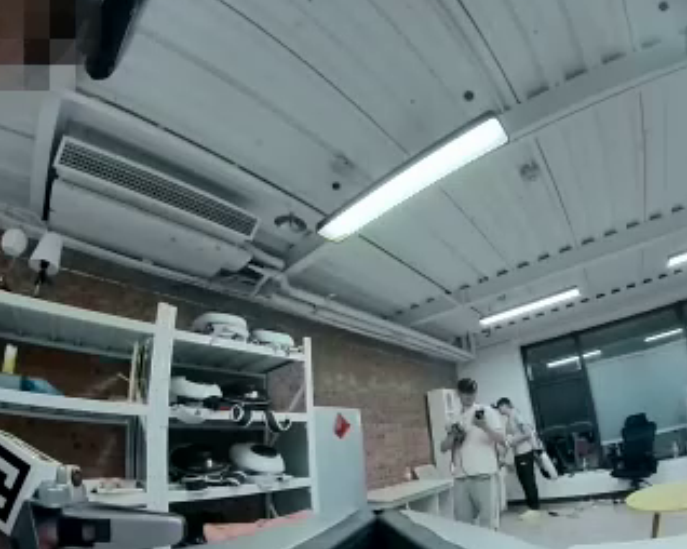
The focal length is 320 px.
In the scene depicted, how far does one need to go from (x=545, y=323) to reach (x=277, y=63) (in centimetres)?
526.6

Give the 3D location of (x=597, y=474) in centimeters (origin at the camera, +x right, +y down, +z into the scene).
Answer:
(357.4, 264.0, 322.2)

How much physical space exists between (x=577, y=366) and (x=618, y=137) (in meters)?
3.883

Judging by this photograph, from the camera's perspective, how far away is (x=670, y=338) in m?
3.359

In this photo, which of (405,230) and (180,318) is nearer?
(180,318)

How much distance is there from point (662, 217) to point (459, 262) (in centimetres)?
214.2

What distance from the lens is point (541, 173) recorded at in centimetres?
221.7

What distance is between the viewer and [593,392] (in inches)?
155.42

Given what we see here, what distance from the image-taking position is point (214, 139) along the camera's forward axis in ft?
6.456

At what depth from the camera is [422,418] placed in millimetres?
4112

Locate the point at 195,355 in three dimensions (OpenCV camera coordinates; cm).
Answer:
(-101.0, 51.2, 209.9)

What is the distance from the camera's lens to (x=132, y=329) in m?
1.586

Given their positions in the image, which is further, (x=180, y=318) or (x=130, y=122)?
(x=180, y=318)

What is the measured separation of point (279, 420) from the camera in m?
1.900

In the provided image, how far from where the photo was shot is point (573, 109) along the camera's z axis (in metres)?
1.453

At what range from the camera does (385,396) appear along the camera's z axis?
12.414ft

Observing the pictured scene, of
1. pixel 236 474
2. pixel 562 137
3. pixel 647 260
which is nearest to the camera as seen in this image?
pixel 236 474

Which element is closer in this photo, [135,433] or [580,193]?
[135,433]

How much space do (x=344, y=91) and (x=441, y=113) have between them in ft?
1.867

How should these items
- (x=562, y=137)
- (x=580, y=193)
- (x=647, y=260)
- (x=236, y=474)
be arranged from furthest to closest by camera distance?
1. (x=647, y=260)
2. (x=580, y=193)
3. (x=562, y=137)
4. (x=236, y=474)

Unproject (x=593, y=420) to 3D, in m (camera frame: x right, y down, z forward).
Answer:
(3.765, 2.033, 3.771)

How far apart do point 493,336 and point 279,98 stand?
493.8 centimetres

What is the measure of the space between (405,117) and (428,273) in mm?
1955
